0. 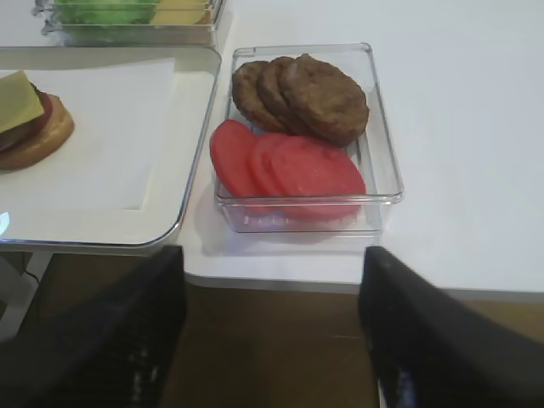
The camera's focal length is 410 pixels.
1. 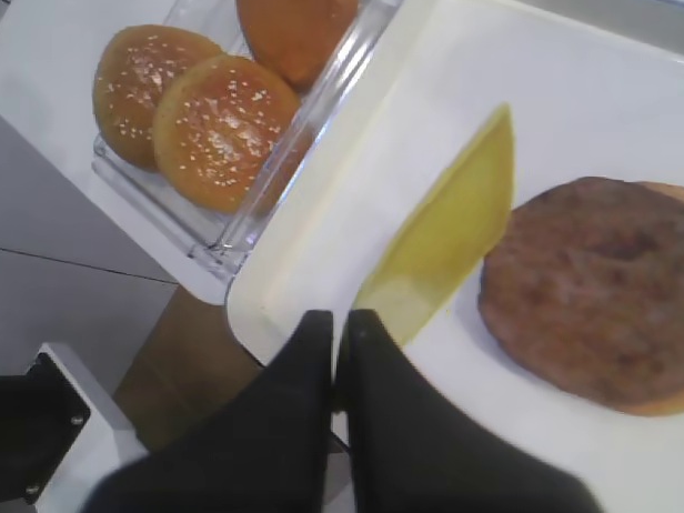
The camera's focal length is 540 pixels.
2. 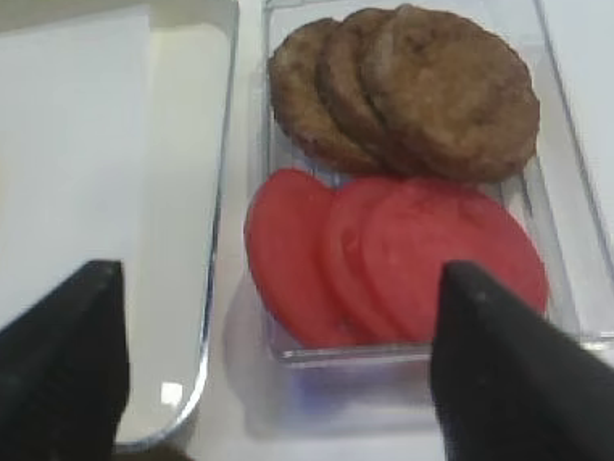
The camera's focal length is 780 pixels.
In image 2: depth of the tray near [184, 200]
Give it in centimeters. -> 39.1 centimetres
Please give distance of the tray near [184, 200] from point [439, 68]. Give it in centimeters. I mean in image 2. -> 14.0 centimetres
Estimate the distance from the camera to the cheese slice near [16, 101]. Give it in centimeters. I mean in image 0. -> 37.8 centimetres
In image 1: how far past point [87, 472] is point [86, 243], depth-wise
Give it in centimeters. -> 81.9 centimetres
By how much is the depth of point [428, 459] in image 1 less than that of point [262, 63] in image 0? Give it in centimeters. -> 32.9 centimetres
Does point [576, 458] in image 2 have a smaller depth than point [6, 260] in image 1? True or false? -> true
